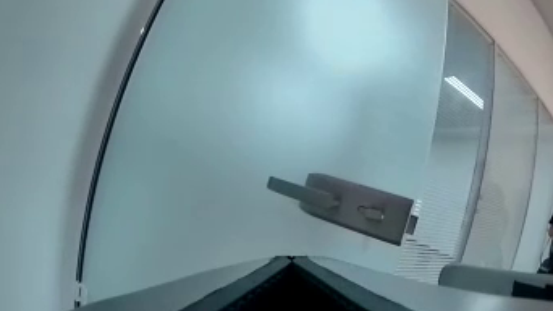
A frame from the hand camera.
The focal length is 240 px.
1. How long is the handle at (x=343, y=201) at its longest point in centimeters?
22.8
2. How broad is the handle at (x=343, y=201) in centimeters?
7.1
3. For this image, determine the depth of the handle at (x=343, y=201). (in centimeters)
37.7
